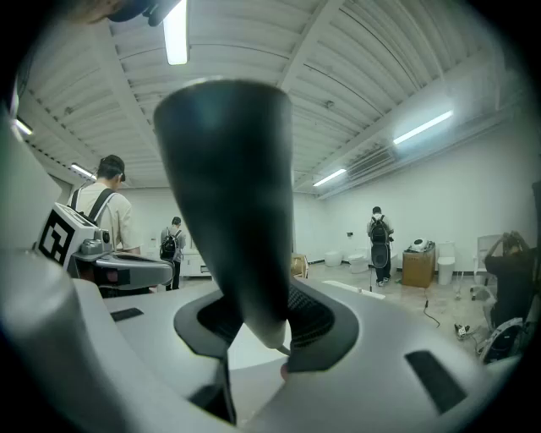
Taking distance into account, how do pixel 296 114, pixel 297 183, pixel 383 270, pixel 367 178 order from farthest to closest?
pixel 297 183 → pixel 367 178 → pixel 383 270 → pixel 296 114

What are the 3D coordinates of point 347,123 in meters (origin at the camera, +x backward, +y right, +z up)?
(-1.707, 1.300, 1.548)

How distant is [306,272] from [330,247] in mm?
2531

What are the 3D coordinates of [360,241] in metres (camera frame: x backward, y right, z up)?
(-3.509, 2.849, -0.879)

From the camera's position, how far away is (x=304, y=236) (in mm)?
4612

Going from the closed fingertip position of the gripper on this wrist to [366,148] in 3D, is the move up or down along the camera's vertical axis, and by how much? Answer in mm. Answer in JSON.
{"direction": "up", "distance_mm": 1534}

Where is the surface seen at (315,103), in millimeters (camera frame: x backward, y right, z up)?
(-1423, 641, 1572)

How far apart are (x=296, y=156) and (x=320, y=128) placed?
93.8 centimetres

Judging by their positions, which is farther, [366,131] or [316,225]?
[316,225]

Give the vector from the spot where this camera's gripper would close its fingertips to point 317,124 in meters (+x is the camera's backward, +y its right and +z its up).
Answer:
(-1.728, 0.800, 1.567)

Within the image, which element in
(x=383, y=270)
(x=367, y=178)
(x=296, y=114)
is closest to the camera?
(x=296, y=114)

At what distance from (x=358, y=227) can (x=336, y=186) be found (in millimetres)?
1600

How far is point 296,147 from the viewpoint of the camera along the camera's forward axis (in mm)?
2486

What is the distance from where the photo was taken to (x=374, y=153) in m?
2.210

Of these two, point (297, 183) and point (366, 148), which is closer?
point (366, 148)

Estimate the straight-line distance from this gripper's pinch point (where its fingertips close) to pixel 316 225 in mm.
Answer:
5054

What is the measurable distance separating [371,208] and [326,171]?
1.737m

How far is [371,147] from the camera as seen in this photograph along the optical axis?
7.316 ft

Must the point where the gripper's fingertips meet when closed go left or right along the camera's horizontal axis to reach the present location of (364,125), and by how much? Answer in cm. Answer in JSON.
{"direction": "right", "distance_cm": 168.6}

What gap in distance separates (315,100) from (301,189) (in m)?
3.395

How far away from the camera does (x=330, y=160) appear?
272.9cm

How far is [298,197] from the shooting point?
4.868 metres

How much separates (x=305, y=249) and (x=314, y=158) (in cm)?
313.0

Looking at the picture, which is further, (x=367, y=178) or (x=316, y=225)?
(x=316, y=225)

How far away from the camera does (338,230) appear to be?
4.395m

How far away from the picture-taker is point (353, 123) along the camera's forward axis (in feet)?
5.572

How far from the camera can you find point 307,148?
251.7 cm
